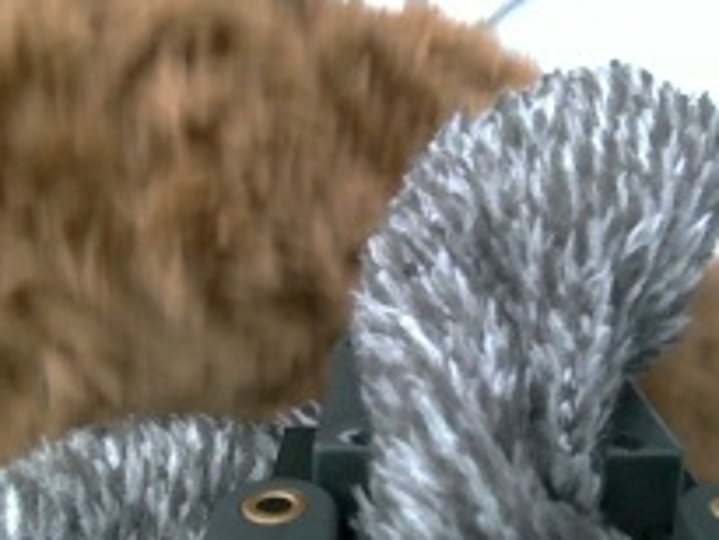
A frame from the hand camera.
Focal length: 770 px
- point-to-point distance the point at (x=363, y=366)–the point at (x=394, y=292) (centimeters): 0.9
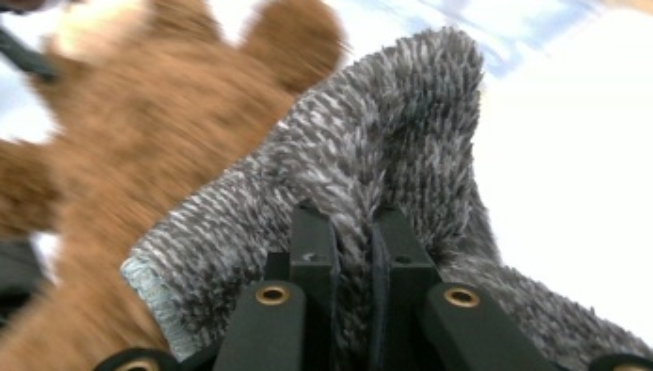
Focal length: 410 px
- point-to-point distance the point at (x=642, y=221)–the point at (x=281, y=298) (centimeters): 25.9
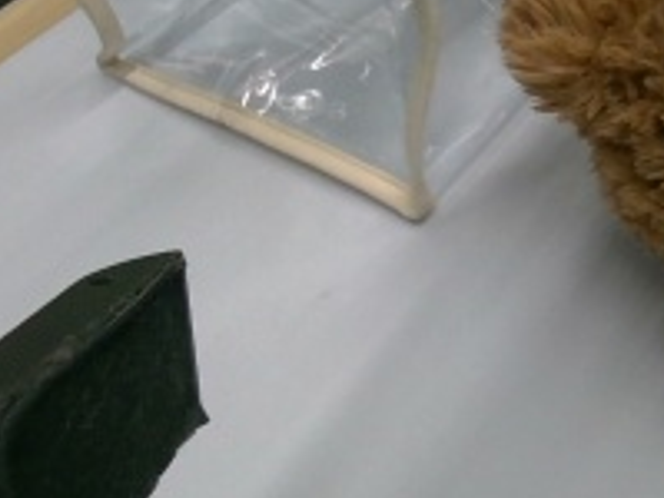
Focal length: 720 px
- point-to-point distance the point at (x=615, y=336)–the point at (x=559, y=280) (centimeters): 2.9
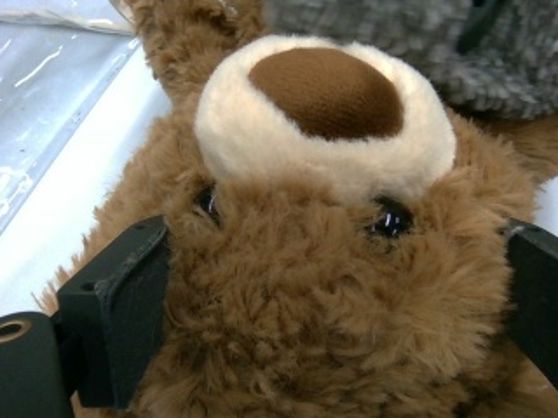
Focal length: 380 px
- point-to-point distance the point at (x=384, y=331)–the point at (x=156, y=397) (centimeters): 5.0
